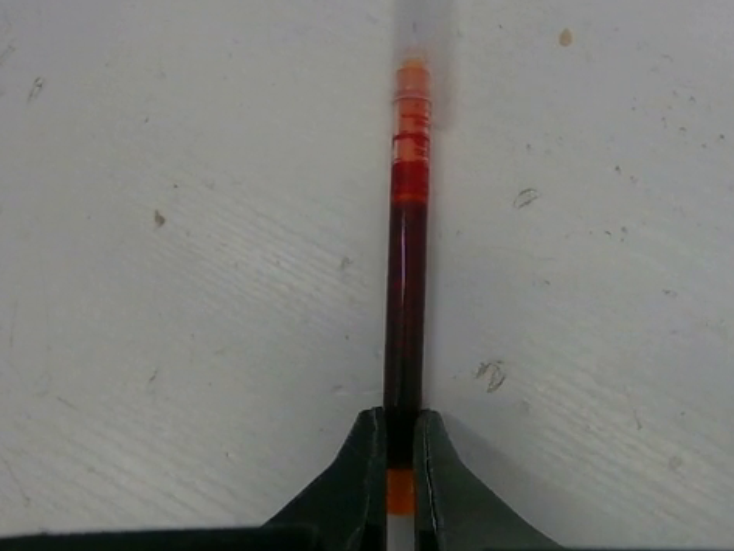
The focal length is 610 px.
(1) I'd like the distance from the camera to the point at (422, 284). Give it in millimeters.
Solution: 149 mm
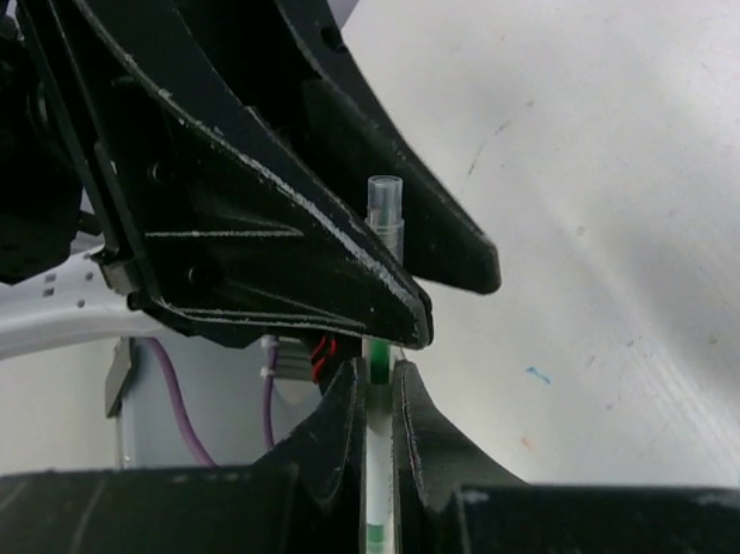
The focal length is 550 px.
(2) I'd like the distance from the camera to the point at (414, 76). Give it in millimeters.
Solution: 430 mm
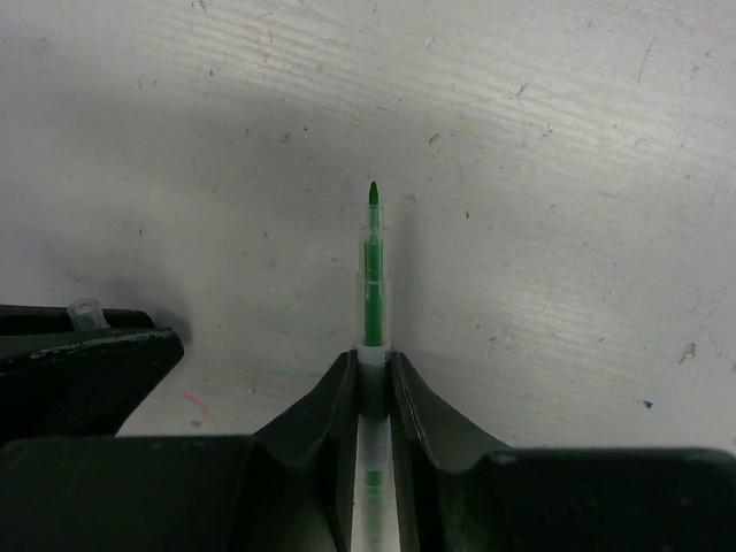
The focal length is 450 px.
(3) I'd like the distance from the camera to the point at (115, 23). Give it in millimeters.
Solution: 134 mm
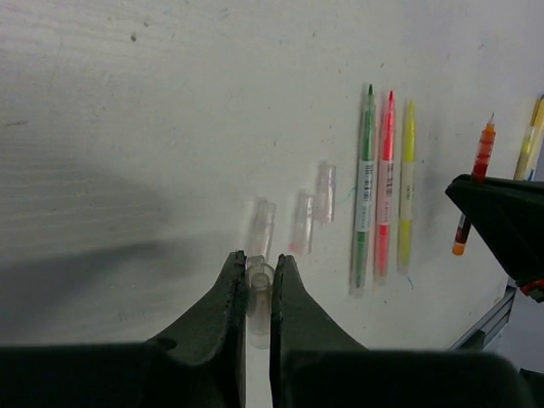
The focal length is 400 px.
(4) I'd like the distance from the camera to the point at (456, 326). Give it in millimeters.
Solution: 512 mm
